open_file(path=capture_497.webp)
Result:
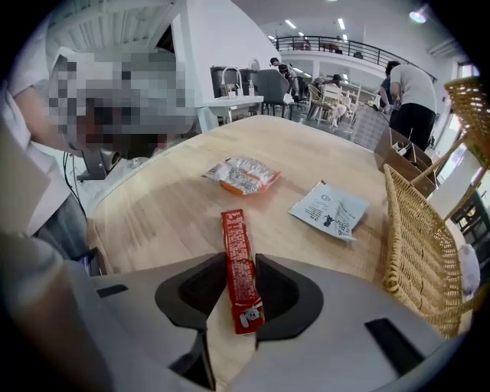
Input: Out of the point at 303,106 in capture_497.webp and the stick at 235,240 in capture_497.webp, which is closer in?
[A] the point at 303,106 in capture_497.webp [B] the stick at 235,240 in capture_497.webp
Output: [B] the stick at 235,240 in capture_497.webp
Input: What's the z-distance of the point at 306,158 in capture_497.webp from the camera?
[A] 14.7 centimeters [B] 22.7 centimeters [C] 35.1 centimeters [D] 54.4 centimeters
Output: [B] 22.7 centimeters
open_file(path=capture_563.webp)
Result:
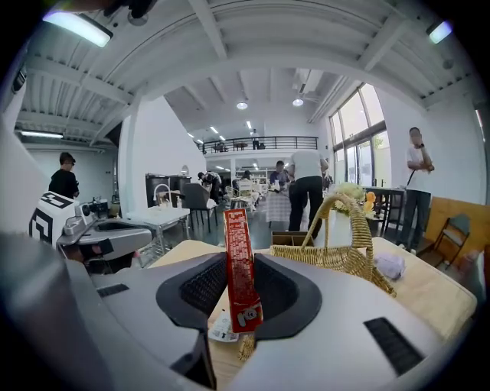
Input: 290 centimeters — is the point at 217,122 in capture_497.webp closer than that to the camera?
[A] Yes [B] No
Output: [A] Yes
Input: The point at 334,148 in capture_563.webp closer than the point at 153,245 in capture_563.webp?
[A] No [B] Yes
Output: [A] No
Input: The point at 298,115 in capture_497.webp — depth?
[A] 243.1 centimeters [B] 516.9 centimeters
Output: [A] 243.1 centimeters
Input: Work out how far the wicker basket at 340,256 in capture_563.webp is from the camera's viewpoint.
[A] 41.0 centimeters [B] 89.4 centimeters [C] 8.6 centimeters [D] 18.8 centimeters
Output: [D] 18.8 centimeters
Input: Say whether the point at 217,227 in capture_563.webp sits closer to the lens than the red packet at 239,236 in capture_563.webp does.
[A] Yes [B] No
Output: [B] No
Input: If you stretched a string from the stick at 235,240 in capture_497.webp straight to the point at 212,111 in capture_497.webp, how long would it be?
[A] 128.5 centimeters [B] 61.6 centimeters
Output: [A] 128.5 centimeters
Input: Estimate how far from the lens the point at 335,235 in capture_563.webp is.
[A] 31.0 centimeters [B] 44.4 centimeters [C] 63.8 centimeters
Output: [B] 44.4 centimeters
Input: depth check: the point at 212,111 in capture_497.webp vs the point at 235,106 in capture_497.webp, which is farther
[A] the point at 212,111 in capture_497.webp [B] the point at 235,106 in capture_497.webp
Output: [A] the point at 212,111 in capture_497.webp
